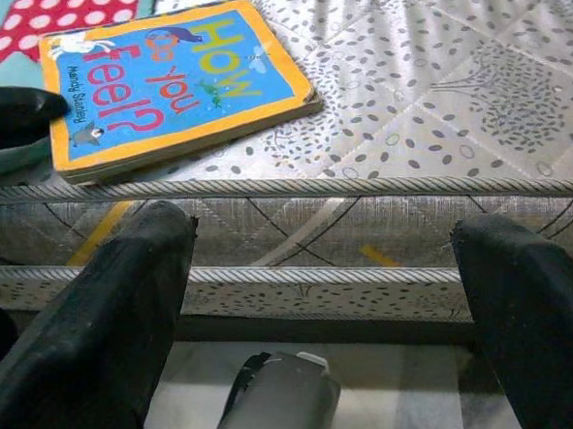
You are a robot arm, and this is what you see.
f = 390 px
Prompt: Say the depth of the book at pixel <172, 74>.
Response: The camera is separated from the book at pixel <172, 74> by 12.4in.

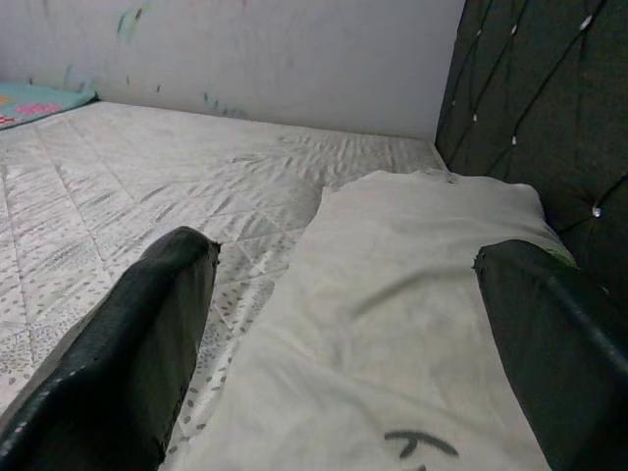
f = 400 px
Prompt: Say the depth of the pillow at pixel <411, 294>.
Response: The camera is separated from the pillow at pixel <411, 294> by 11.3in.

